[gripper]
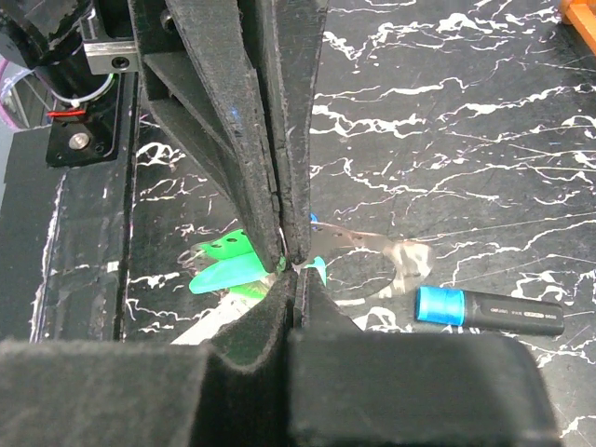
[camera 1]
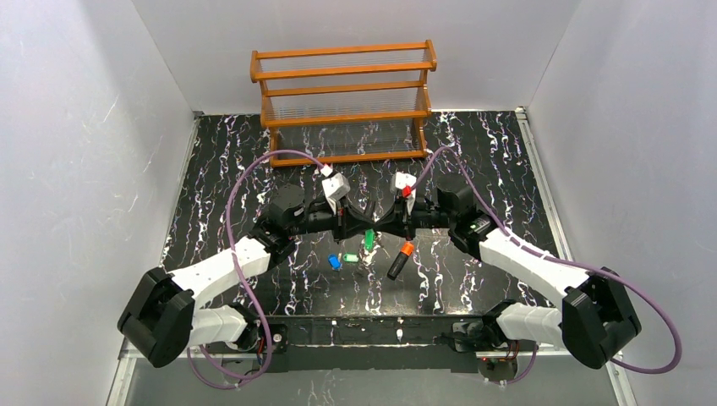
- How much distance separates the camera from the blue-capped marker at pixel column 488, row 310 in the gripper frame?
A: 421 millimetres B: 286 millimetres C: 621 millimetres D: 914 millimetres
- B
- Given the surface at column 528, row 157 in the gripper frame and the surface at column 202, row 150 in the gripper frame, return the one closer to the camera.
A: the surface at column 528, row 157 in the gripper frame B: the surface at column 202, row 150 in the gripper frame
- B
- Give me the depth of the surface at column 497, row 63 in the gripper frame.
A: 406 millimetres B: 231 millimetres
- A
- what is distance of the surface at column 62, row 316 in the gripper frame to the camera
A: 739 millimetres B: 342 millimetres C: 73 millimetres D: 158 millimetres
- B
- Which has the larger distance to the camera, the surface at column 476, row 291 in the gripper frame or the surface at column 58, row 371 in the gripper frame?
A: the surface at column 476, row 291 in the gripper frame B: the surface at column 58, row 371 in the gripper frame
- A
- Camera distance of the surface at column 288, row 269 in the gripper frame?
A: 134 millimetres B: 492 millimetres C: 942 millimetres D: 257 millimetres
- A
